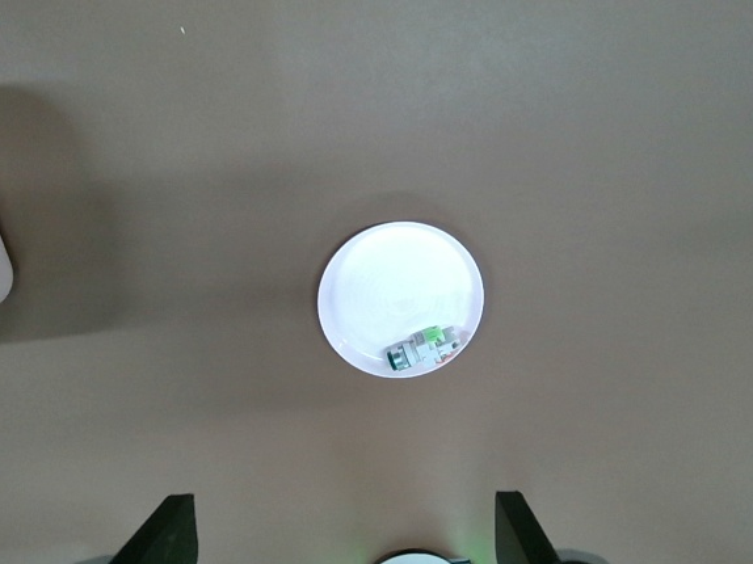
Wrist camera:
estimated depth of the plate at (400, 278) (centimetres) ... 56.6
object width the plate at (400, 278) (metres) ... 0.185
